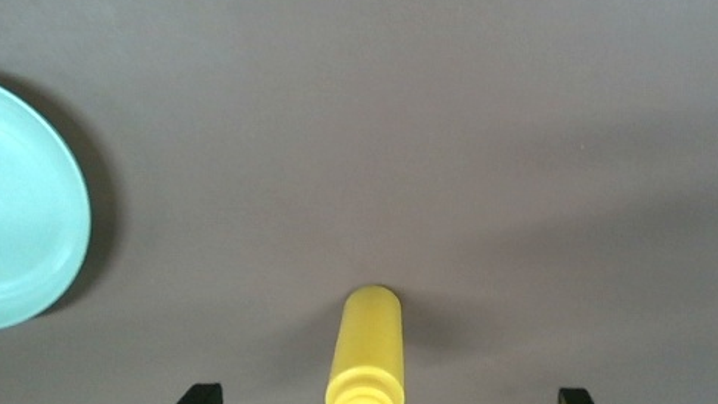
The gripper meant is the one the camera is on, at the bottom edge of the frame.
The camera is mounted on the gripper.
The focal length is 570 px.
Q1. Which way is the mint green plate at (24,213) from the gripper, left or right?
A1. Should be left.

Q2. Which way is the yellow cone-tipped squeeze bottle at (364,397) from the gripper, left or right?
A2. Should be left.

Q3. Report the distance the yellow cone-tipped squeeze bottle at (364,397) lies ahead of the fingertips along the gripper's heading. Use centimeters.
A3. That'd be 15.9 cm.

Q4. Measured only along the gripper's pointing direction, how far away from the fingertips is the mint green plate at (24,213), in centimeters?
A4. Something like 27.2 cm.

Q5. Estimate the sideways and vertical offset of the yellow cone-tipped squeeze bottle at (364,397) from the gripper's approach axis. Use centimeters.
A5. You'd move 2.7 cm to the left and 7.8 cm down.

